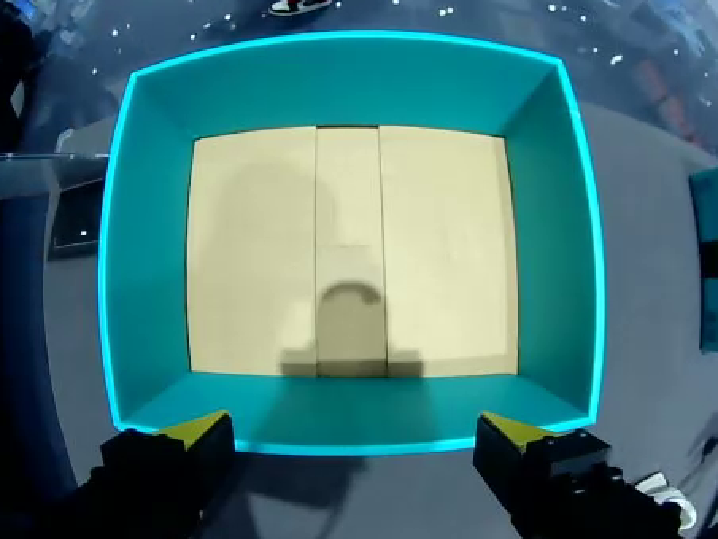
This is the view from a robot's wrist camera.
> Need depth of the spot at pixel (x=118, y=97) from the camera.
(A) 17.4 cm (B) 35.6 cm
B
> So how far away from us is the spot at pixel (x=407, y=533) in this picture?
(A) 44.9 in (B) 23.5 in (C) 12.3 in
C
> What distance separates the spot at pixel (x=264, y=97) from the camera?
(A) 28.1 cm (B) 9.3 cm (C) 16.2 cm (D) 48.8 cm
A
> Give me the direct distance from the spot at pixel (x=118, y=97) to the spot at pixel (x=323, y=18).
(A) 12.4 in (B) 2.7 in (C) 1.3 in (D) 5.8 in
A
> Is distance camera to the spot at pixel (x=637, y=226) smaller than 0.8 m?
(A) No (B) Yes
B
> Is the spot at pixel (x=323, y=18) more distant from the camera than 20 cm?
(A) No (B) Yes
B
